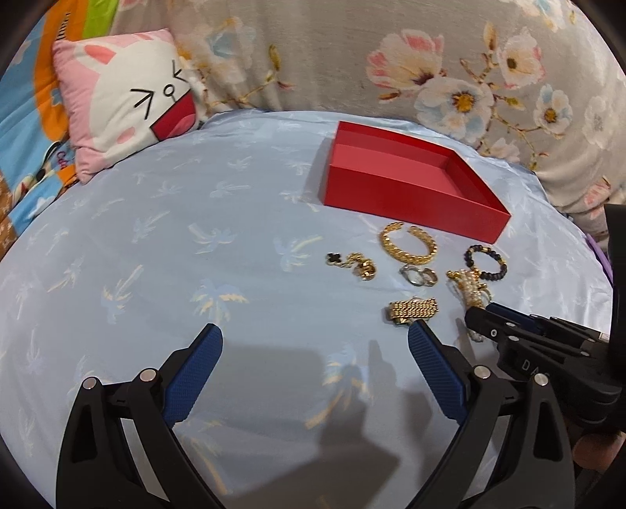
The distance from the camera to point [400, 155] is 16 in.
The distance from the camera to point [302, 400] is 5 in.
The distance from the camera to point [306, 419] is 4 in.
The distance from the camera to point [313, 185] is 12 in.
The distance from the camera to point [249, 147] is 15 in.
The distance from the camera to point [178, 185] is 11 in.
